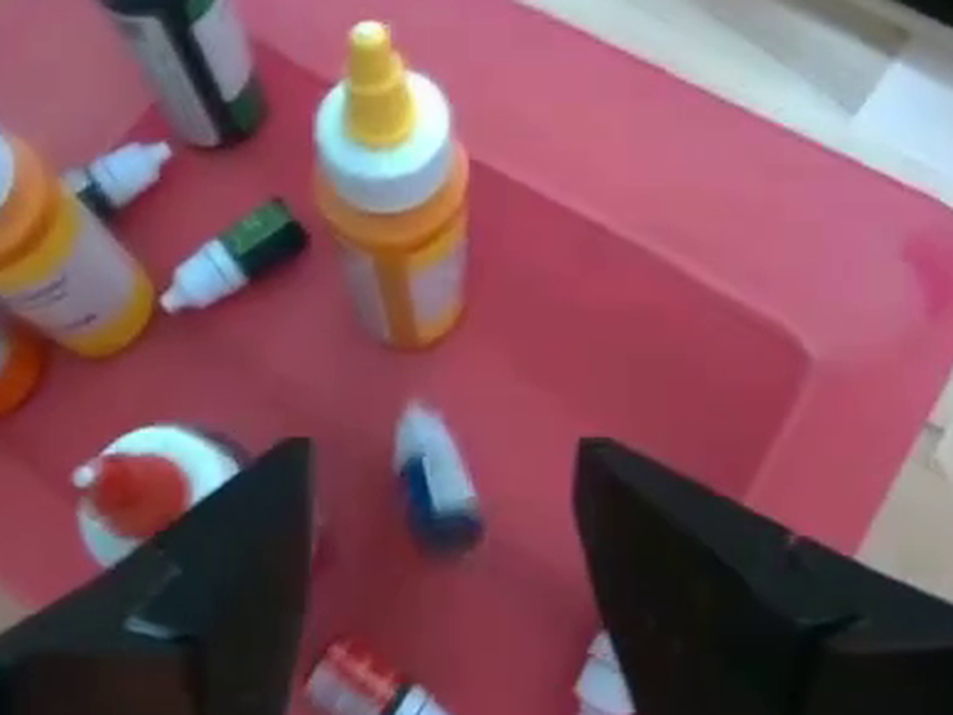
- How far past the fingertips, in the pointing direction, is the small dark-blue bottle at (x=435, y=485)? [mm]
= 96
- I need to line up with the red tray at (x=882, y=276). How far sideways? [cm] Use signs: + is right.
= 11.8
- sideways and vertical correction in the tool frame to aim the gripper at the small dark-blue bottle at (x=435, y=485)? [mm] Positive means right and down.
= (2, 56)
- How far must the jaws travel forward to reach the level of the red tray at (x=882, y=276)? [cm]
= 10.5
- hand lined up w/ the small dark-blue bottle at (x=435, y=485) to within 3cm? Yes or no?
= no
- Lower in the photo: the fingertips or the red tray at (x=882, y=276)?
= the fingertips
